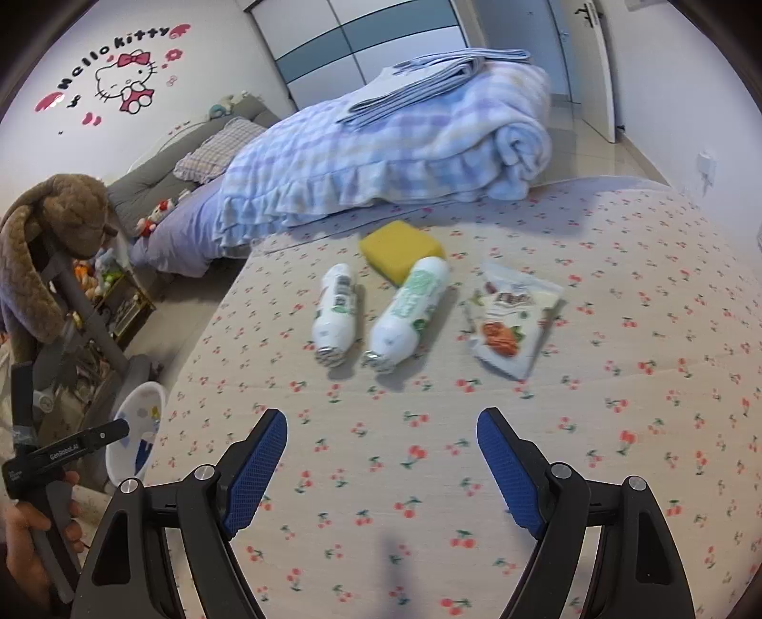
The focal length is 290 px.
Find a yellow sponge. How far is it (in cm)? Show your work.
Location: (400, 248)
Edges: (372, 267), (427, 233)
Size in the image = √((427 - 372)² + (267 - 233)²) = 65 px
True size ≈ 6.9 cm
Distance = focal length · true size / size in the image = 290 · 6.9 / 65 = 30.8 cm
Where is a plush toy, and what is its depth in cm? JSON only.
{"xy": [147, 227], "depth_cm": 102.5}
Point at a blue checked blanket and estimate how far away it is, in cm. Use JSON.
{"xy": [405, 138], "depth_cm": 30.1}
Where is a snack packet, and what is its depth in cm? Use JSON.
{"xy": [509, 324], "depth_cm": 21.2}
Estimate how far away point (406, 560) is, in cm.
14.3
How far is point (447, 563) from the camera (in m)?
0.135
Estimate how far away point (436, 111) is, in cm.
27.8
